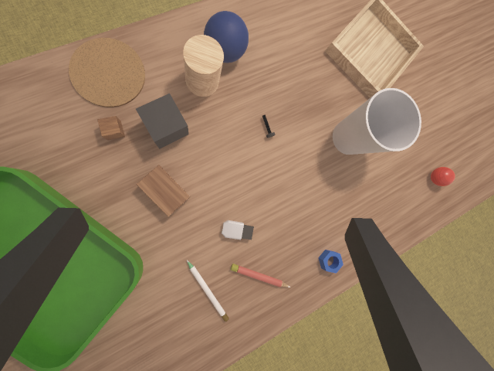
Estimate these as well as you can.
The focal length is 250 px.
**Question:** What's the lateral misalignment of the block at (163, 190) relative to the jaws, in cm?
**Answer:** left by 10.9 cm

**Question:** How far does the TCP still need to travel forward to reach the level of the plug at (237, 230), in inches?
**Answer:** about 7.4 in

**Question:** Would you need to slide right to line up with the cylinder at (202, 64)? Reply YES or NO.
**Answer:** NO

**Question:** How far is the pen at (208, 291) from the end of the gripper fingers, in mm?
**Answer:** about 318 mm

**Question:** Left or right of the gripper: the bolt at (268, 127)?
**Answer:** right

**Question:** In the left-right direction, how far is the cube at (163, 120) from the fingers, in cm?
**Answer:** left by 10.3 cm

